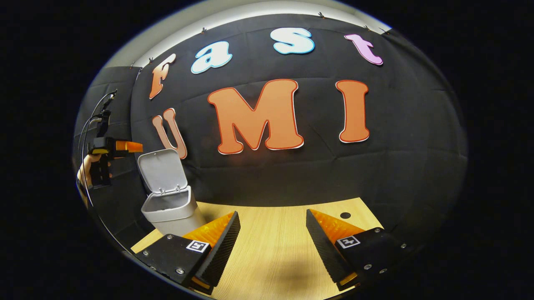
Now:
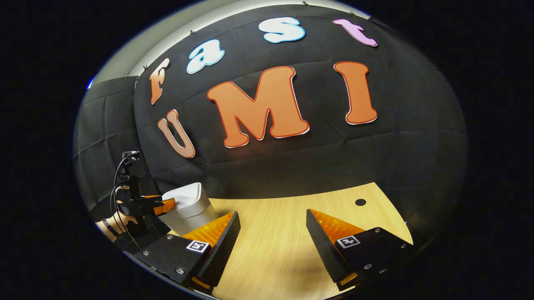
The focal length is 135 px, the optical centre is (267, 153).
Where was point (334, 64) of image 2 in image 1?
[336, 82]
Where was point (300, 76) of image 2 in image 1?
[302, 90]
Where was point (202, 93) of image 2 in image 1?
[202, 95]
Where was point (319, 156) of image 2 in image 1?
[309, 170]
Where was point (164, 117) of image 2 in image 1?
[160, 114]
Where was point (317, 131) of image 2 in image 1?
[310, 146]
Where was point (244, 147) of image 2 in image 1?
[238, 155]
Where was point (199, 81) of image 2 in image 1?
[201, 82]
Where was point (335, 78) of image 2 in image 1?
[335, 95]
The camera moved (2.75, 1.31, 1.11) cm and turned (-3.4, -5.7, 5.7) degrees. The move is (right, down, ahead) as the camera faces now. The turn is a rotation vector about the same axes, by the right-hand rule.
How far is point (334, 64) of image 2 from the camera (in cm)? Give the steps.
In image 1: (336, 82)
Lens distortion: too large to triangulate
Estimated depth ≈ 36.3 cm
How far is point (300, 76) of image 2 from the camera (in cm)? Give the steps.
In image 1: (302, 90)
Lens distortion: too large to triangulate
Estimated depth ≈ 41.6 cm
